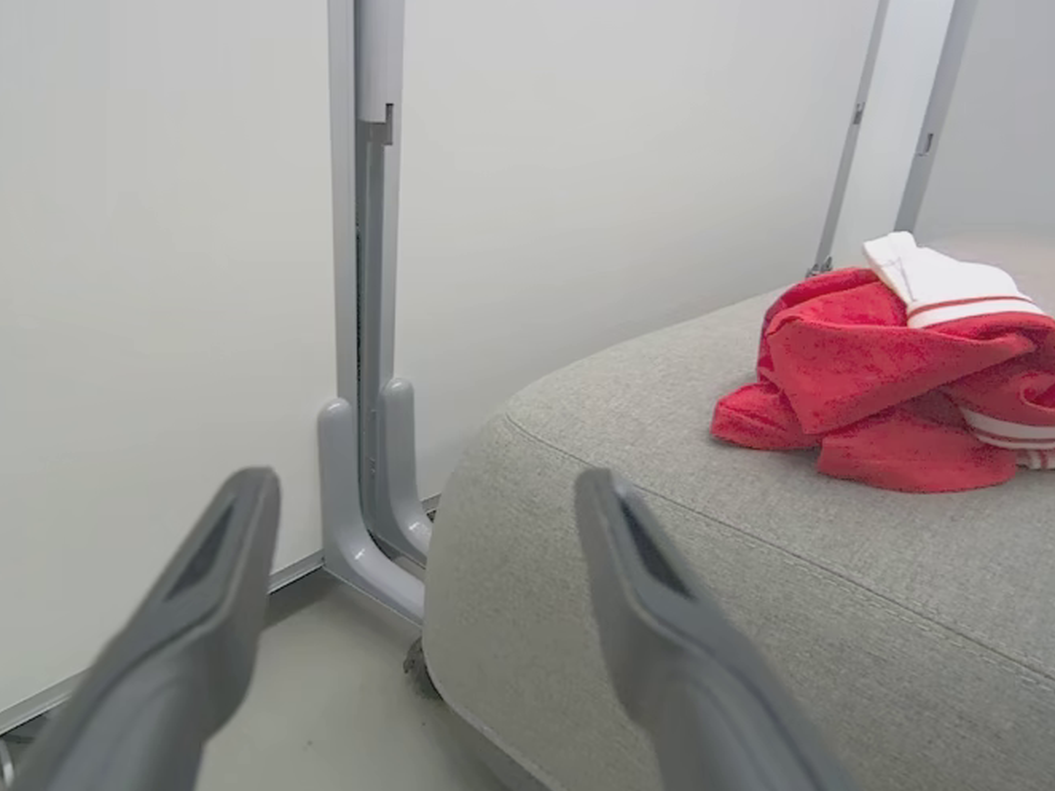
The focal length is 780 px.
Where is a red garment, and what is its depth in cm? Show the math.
Position in the image: (939, 405)
Edge pixels: (918, 491), (948, 301)
Size in the image = √((948 - 918)² + (491 - 301)²) = 192 px
Physical size ≈ 9.4 cm
Depth = focal length · physical size / size in the image = 780 · 9.4 / 192 = 38.2 cm
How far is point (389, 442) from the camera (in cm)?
81.4
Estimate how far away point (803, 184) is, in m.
1.332
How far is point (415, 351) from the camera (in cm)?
80.6
